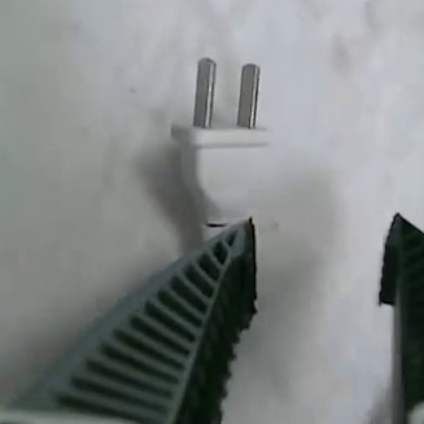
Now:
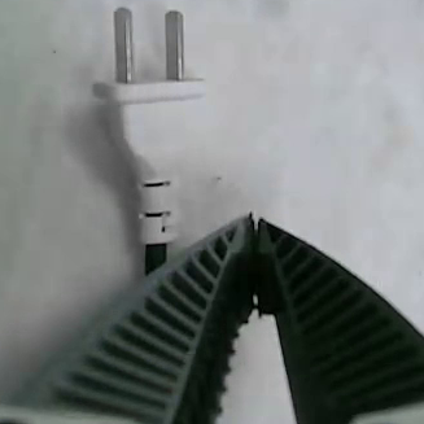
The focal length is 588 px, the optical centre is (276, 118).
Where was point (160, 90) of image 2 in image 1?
[231, 136]
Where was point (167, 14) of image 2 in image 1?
[244, 67]
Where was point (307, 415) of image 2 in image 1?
on the gripper
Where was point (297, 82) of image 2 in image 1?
[359, 139]
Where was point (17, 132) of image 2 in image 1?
[94, 165]
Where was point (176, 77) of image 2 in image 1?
[248, 125]
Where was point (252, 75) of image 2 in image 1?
[316, 129]
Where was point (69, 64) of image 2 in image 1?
[148, 105]
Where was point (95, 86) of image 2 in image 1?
[172, 128]
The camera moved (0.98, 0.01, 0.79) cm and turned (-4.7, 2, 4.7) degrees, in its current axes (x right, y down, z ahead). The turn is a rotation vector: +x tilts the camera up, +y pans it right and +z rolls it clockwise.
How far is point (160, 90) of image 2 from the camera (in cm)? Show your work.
In image 1: (231, 136)
Lens distortion: small
Corrected for the turn = (231, 136) rotated by (4.7, -2, -4.7) degrees = (210, 92)
Shift in x = 210 − 160 = 50 px
Pixels from centre = 210 − 276 = -66 px
Depth = (focal length × move right − pixels from centre × move ahead) / shift = (588 × 0.98 − (-66) × 0.79) / 50 = (576.24 − (-52.14)) / 50 = 628.38 / 50 = 12.6 cm
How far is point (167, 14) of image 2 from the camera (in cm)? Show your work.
In image 1: (244, 67)
Lens distortion: small
Corrected for the turn = (244, 67) rotated by (4.7, -2, -4.7) degrees = (217, 21)
Shift in x = 217 − 167 = 50 px
Pixels from centre = 217 − 276 = -59 px
Depth = (focal length × move right − pixels from centre × move ahead) / shift = (588 × 0.98 − (-59) × 0.79) / 50 = (576.24 − (-46.61)) / 50 = 622.85 / 50 = 12.5 cm
